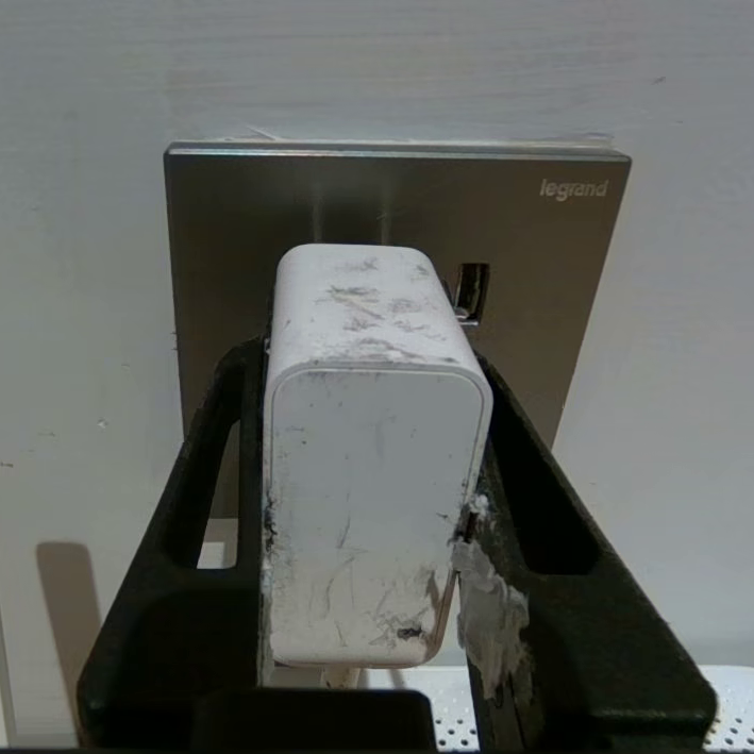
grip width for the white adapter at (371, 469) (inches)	1
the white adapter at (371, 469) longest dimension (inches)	3
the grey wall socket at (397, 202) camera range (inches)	5
